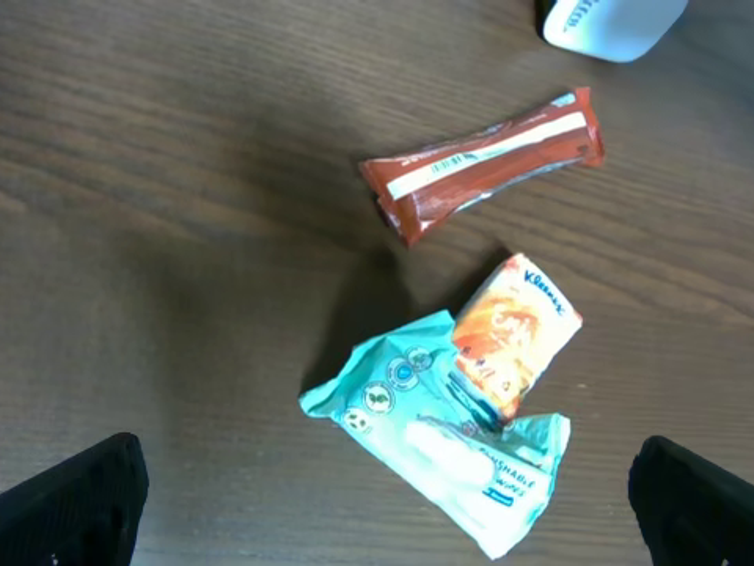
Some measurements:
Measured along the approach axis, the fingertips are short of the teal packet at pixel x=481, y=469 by 9 centimetres.
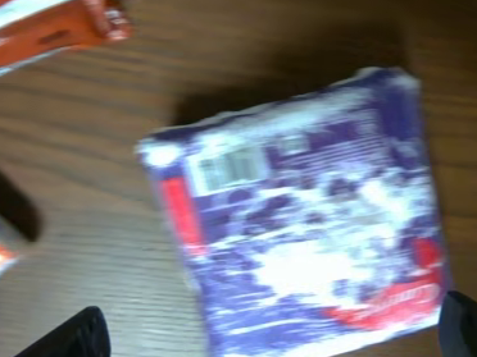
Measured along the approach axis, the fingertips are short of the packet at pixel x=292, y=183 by 10 centimetres.
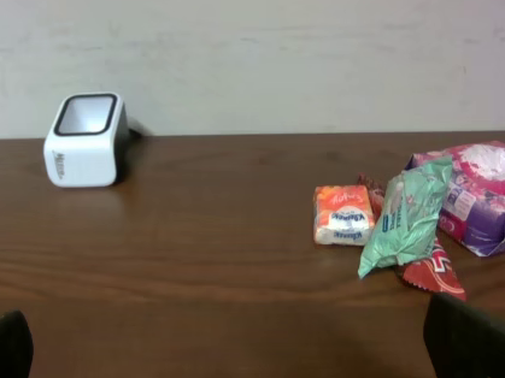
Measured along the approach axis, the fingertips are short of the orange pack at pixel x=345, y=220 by 25 centimetres.
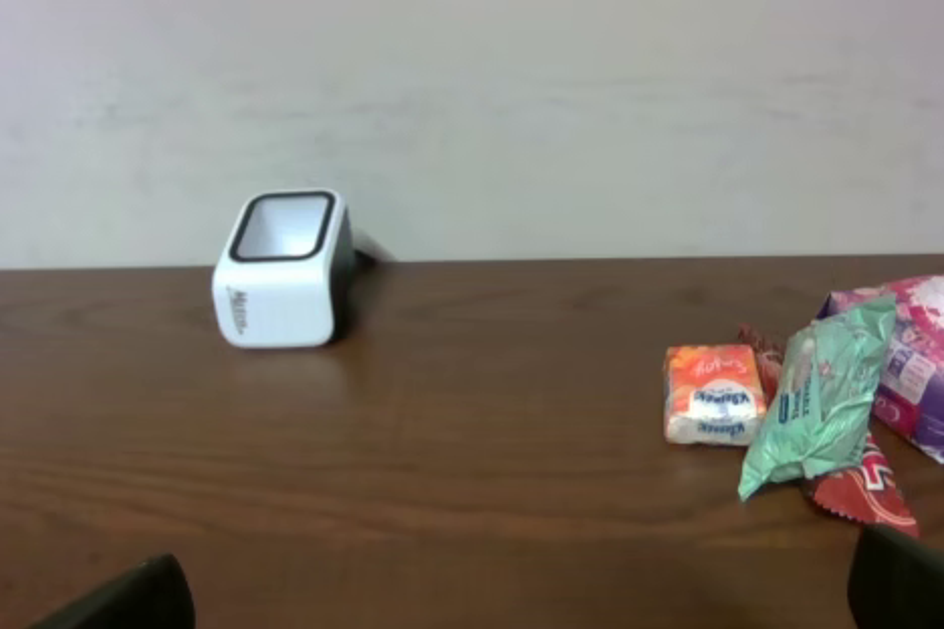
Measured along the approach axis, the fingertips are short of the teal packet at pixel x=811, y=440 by 20 centimetres.
